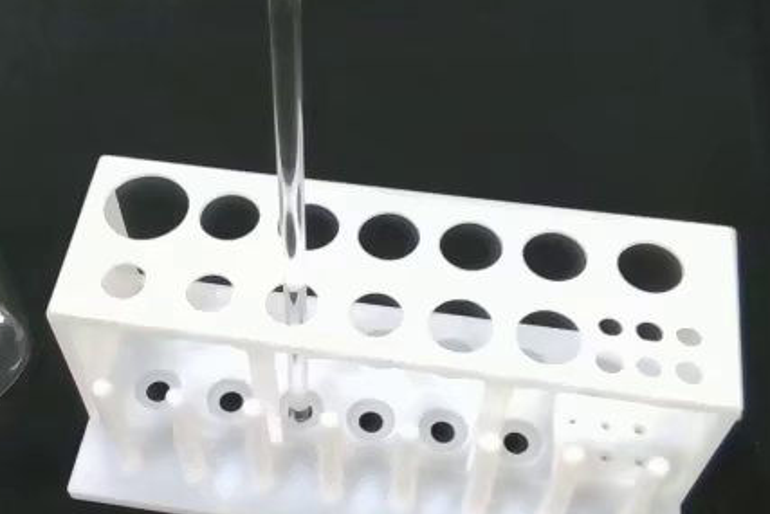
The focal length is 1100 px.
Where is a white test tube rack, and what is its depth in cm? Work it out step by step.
Pixel: (397, 361)
Opposite edges: (48, 306), (737, 416)
Apparent span = sqrt((737 - 48)^2 + (416 - 306)^2) = 698 px
Actual span ≈ 22.5 cm
Depth = focal length * actual span / apparent span = 1100 * 22.5 / 698 = 35.5 cm
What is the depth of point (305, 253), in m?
0.377
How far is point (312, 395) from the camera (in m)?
0.440
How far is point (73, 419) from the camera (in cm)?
44.7
